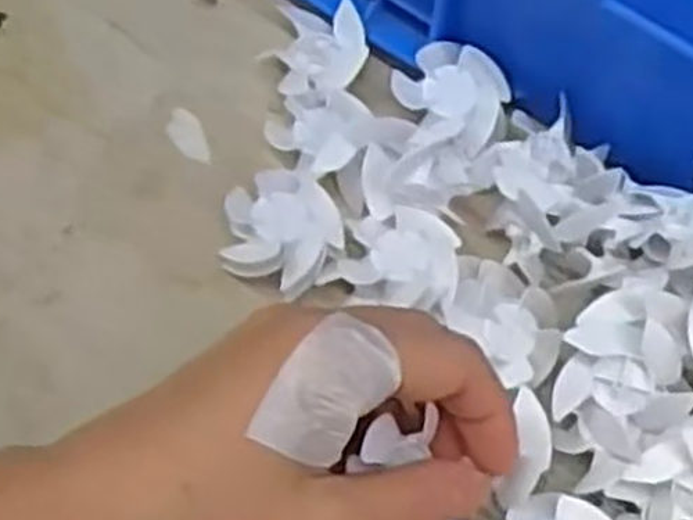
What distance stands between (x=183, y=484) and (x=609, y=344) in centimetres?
14.0

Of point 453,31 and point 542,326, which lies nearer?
point 542,326

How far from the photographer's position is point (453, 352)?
28.7cm

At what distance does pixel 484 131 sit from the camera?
373 mm

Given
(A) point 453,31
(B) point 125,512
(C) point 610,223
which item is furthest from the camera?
(A) point 453,31

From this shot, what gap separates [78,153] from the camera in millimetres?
385

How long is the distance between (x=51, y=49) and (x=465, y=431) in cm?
21.4

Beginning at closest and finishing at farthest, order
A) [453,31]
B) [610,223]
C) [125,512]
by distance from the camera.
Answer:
[125,512] < [610,223] < [453,31]

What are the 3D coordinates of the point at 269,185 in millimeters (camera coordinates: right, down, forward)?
(-25, -24, 359)

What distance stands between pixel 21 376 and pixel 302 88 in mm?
136

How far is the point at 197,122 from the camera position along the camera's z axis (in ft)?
1.281

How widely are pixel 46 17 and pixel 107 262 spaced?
104 mm

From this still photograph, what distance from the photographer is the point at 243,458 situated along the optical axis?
0.256 metres

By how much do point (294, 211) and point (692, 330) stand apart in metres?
0.128

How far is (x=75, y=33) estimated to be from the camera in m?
0.407

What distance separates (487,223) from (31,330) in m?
0.157

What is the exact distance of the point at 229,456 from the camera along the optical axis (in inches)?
10.05

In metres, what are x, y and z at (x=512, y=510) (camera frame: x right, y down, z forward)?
(0.048, 0.073, 0.317)

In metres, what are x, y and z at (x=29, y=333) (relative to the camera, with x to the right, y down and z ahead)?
(-0.104, 0.024, 0.357)

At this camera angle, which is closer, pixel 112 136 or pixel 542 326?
pixel 542 326

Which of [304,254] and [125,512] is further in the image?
[304,254]

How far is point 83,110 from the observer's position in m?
0.392

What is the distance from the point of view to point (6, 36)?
403 mm
